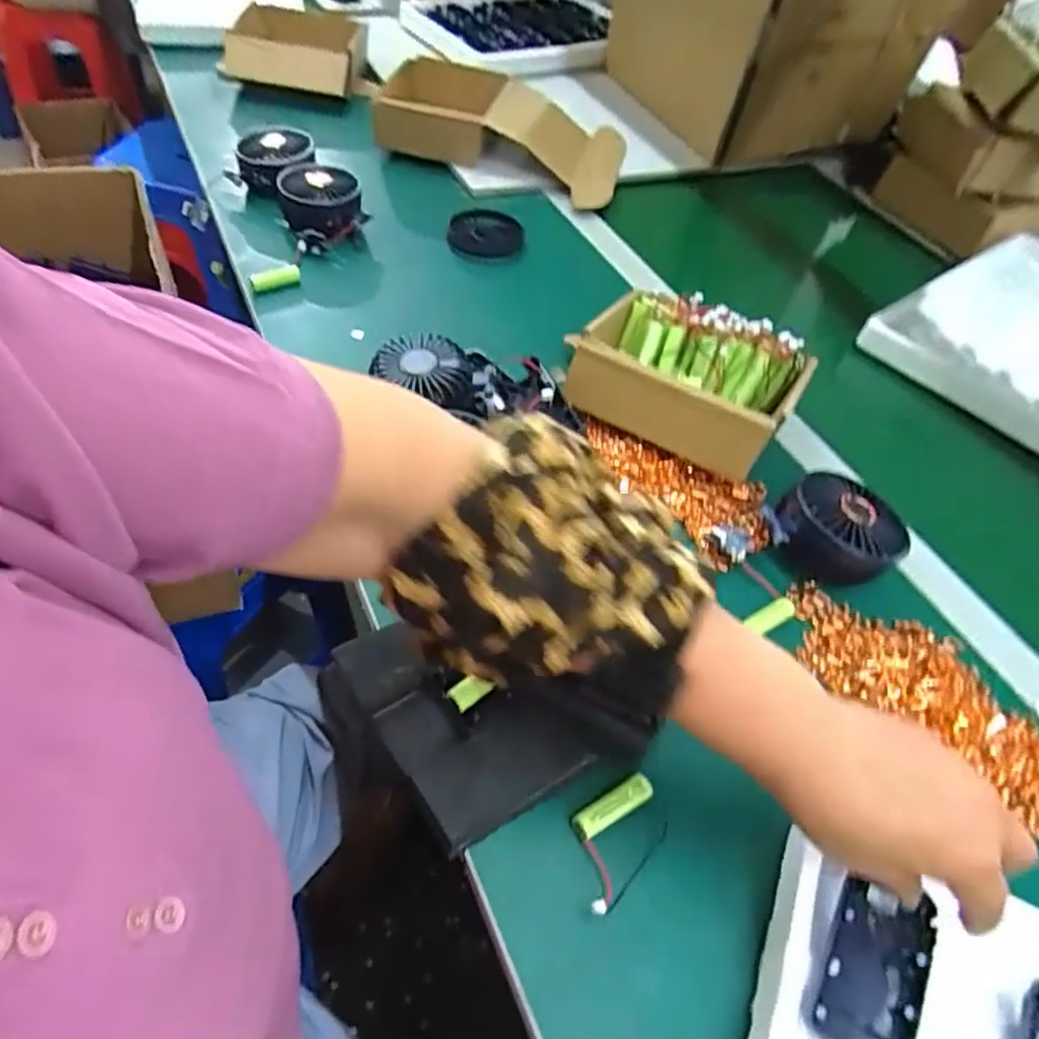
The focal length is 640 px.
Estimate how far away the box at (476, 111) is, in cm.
83.2
